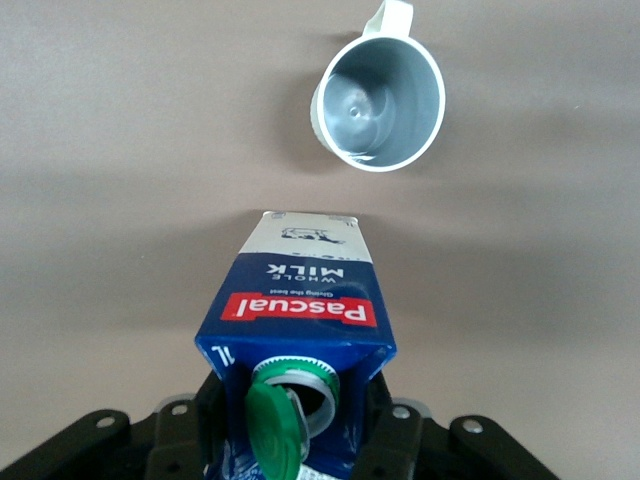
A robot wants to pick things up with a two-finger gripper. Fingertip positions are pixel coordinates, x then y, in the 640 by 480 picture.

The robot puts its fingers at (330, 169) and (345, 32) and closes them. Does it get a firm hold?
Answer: Yes

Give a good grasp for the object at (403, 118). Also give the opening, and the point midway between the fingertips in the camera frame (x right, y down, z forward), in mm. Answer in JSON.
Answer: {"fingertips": [[331, 49], [385, 173]], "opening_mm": 90, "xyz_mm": [25, -90, 267]}

